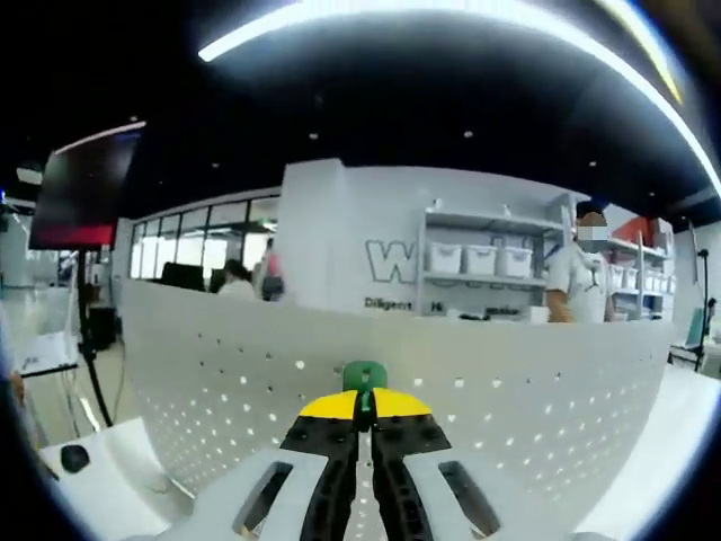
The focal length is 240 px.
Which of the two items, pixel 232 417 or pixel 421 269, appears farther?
pixel 421 269

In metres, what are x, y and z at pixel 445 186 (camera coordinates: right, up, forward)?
(0.936, 1.072, 2.521)

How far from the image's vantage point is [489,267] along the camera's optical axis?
1.88 meters

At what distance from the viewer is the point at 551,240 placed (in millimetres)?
2256

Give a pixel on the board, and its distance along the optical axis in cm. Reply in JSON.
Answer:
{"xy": [472, 417], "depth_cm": 12.6}

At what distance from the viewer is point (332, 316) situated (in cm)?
14.5

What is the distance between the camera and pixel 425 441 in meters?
0.06

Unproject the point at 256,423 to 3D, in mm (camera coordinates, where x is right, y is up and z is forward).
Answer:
(-89, -119, 155)

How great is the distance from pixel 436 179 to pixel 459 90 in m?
1.18

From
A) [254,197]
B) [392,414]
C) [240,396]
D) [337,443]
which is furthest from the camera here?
[254,197]

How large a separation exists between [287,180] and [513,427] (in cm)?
305.1

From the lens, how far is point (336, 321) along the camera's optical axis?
144 mm

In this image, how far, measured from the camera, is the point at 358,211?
8.912 feet

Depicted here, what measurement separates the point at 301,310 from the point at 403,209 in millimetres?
2642

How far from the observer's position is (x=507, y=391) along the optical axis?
0.12 meters

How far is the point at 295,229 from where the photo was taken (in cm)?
260.7

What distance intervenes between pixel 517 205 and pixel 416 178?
1274 millimetres

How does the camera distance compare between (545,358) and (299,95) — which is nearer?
(545,358)

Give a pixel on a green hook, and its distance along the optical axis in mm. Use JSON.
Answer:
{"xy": [364, 375], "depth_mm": 123}
